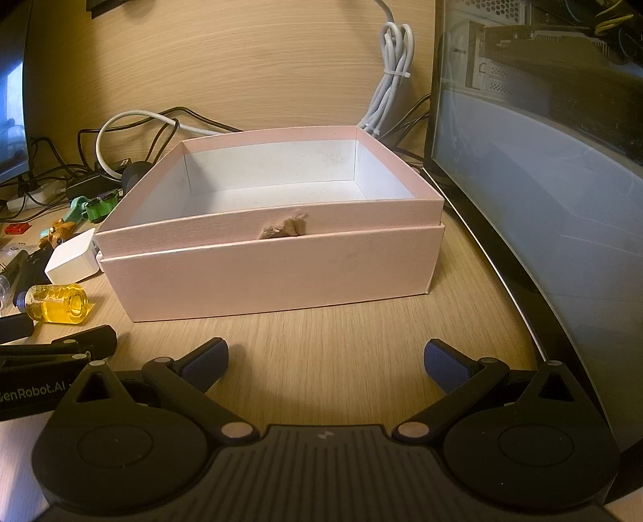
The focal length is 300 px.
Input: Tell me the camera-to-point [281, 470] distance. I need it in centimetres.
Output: 4.5
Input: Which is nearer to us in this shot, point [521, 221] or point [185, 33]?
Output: point [521, 221]
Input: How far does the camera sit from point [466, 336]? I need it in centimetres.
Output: 15.8
